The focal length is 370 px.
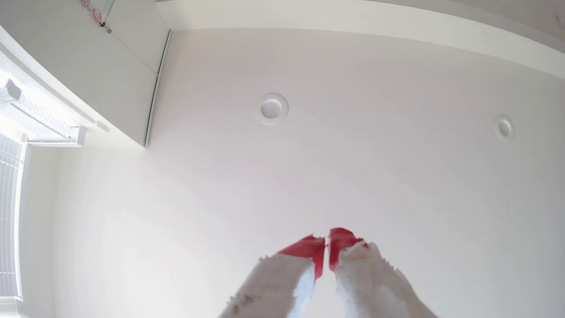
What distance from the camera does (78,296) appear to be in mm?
610

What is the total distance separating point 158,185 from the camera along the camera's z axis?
2.058 feet

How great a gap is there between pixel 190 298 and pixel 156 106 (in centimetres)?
37.2

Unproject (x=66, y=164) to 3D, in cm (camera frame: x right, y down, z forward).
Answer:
(-51.9, -0.4, 66.0)

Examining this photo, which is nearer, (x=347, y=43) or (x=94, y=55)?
(x=94, y=55)

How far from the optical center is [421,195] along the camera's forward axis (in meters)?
0.588

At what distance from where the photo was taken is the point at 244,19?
25.37 inches

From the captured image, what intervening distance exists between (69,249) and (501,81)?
3.272 feet

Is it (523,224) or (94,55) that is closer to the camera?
(94,55)

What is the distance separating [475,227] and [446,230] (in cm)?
6.0

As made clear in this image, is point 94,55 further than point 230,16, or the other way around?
point 230,16

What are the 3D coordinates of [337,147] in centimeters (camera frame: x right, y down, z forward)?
(6.8, -3.2, 61.3)

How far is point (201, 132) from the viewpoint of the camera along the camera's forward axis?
25.10 inches

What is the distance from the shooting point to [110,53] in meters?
0.492

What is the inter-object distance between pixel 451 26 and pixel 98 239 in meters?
0.818

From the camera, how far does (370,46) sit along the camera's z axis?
0.648m

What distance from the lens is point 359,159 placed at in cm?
60.7

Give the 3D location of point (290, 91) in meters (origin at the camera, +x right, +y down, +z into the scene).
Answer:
(-0.011, -0.133, 0.638)

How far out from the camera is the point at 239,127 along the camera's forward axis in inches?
24.93

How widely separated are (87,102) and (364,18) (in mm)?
502

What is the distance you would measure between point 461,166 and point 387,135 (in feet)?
0.496
